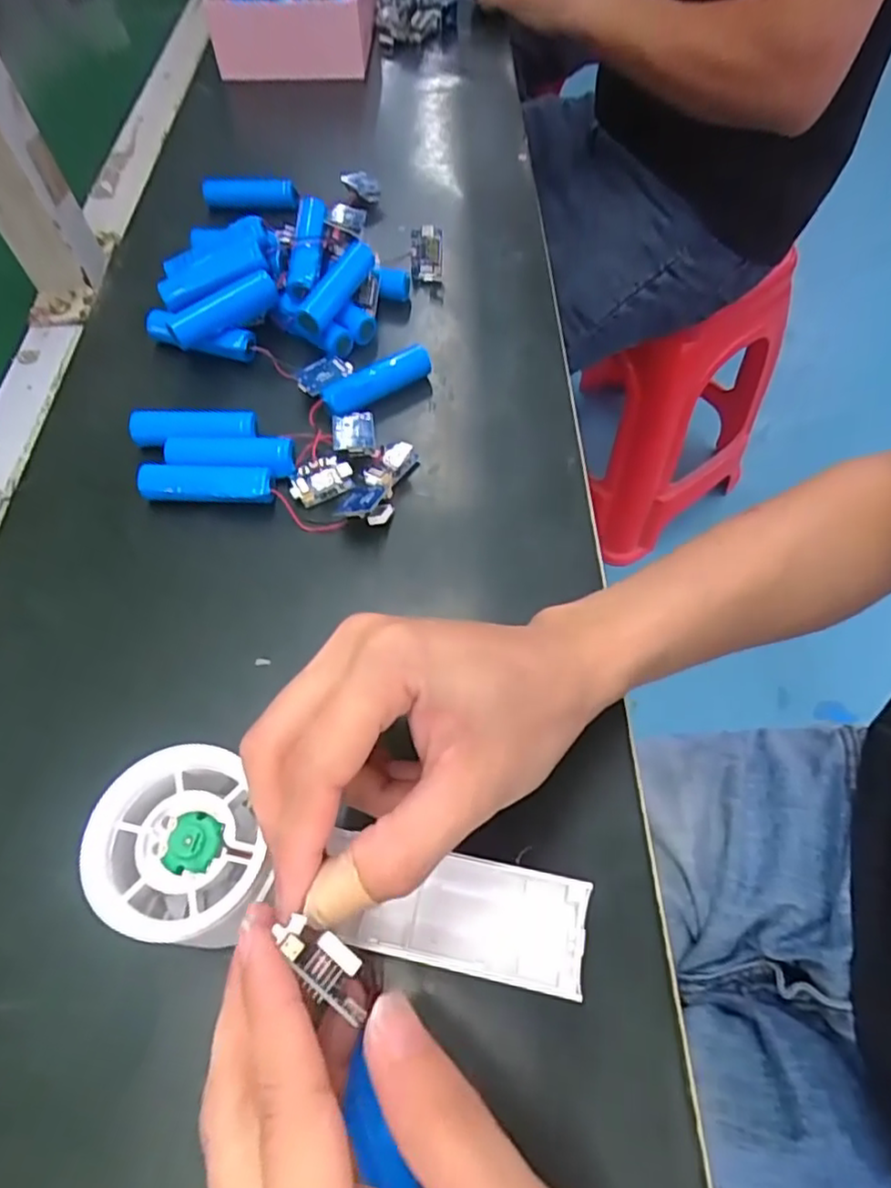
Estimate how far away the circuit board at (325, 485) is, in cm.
34.2
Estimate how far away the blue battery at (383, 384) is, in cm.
37.1
